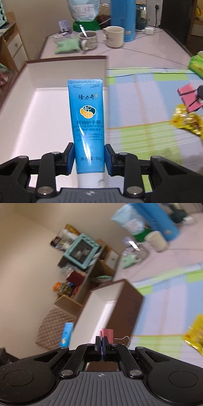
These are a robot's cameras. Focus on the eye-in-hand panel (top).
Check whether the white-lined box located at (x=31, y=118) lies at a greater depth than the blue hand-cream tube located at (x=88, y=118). yes
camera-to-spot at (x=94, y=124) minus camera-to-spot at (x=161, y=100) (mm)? -311
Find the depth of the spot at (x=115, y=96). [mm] 468
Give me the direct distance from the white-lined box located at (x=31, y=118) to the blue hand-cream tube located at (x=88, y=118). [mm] 337
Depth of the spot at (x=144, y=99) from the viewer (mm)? 456
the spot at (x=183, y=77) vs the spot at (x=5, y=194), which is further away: spot at (x=183, y=77)
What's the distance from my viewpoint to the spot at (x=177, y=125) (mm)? 388
